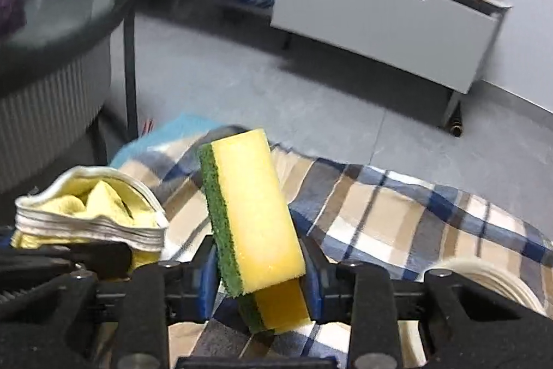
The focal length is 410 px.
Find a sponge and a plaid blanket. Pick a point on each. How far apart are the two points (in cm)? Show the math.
Sponge: at (252, 228), depth: about 12.6 cm
Plaid blanket: at (395, 220), depth: about 32.7 cm
Gap in the image plane: about 12.5 cm
Depth gap = 32.7 - 12.6 = 20.1 cm
Distance = sqrt(gap in the image plane^2 + depth gap^2) = sqrt(12.5^2 + 20.1^2) = 23.7 cm
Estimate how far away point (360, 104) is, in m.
1.188
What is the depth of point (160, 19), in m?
1.451
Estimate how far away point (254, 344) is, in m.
0.237
